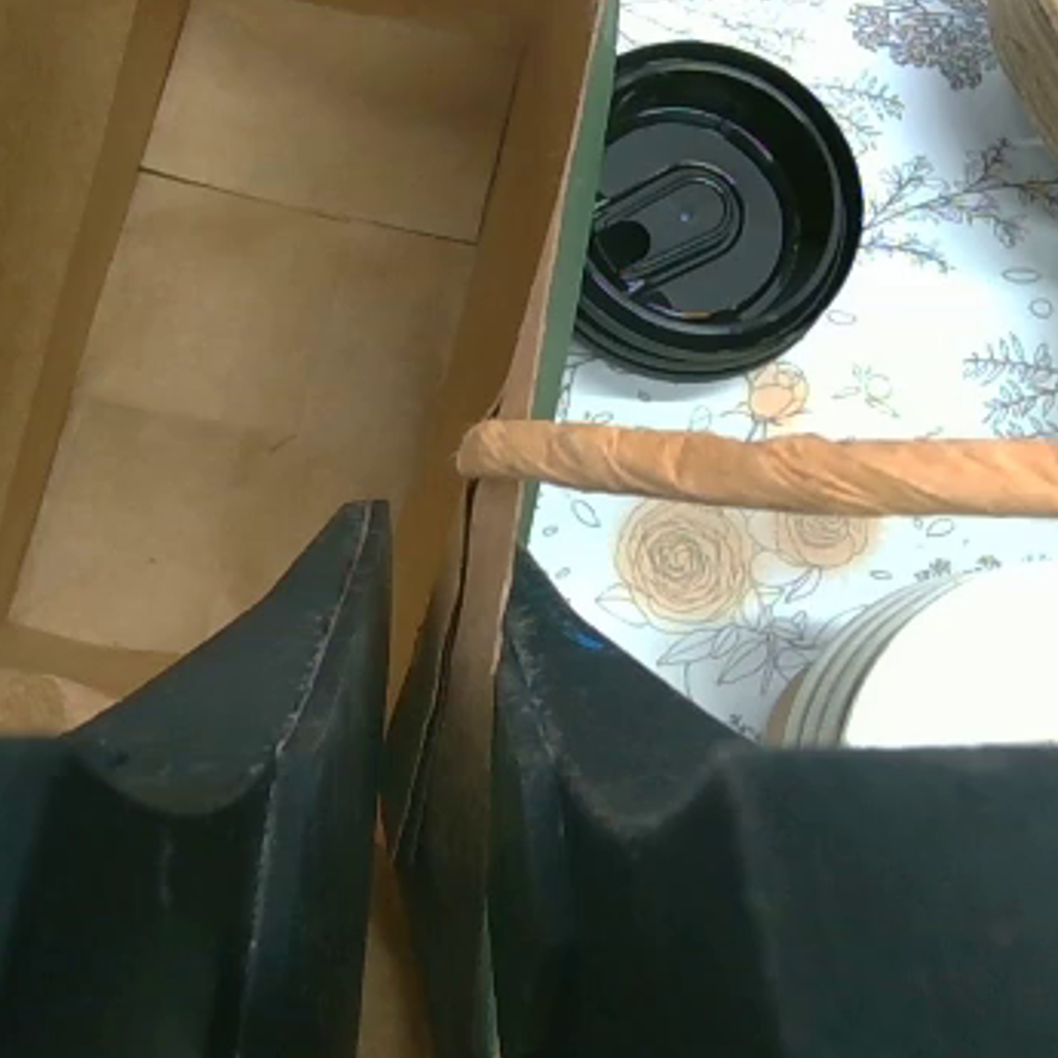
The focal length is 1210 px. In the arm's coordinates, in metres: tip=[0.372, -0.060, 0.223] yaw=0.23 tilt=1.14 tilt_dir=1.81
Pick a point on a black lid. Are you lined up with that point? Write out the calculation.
Black lid: pixel (728, 191)
Going straight down, the gripper lands at: (456, 643)
Error right in the picture: about 0.077 m
Error up in the picture: about 0.124 m
Picture right, in the arm's axes = (cos(yaw), sin(yaw)) = (cos(0.23), sin(0.23)) = (0.974, 0.228)
Picture up, in the arm's axes = (-sin(yaw), cos(yaw)) = (-0.228, 0.974)
Move = error right * picture right + error up * picture up = 0.077 * (0.974, 0.228) + 0.124 * (-0.228, 0.974) = (0.047, 0.138) m
Goal = tip + move = (0.372, -0.060) + (0.047, 0.138) = (0.419, 0.078) m
Distance to move = sqrt(0.047^2 + 0.138^2) = 0.146 m
Lined up (within 0.02 m)? 0.146 >= 0.02, so no
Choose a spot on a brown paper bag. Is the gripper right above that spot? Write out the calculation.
Brown paper bag: pixel (41, 59)
Going straight down, the gripper lands at: (456, 643)
Error right in the picture: about -0.084 m
Error up in the picture: about 0.110 m
Picture right, in the arm's axes = (cos(yaw), sin(yaw)) = (cos(0.23), sin(0.23)) = (0.974, 0.228)
Picture up, in the arm's axes = (-sin(yaw), cos(yaw)) = (-0.228, 0.974)
Move = error right * picture right + error up * picture up = -0.084 * (0.974, 0.228) + 0.110 * (-0.228, 0.974) = (-0.107, 0.088) m
Goal = tip + move = (0.372, -0.060) + (-0.107, 0.088) = (0.265, 0.028) m
Distance to move = sqrt((-0.107)^2 + 0.088^2) = 0.139 m
Lined up (within 0.02 m)? 0.139 >= 0.02, so no
